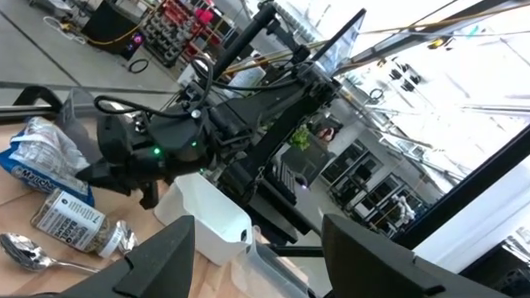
1. Moving sideways at a steady speed, the packet located at column 42, row 159 would exit the picture quickest by heading which way, right or left?
Left.
2. Turned upside down by a half turn, would the image show the packet located at column 42, row 159 in its left half?
No.
3. Taking the gripper as zero, is the barcode label located at column 71, row 221's sideways error toward the camera's left or right?
Left.
4. After turning the picture upside down, would the barcode label located at column 71, row 221 end up nearer the bottom edge than the packet located at column 42, row 159?
No.
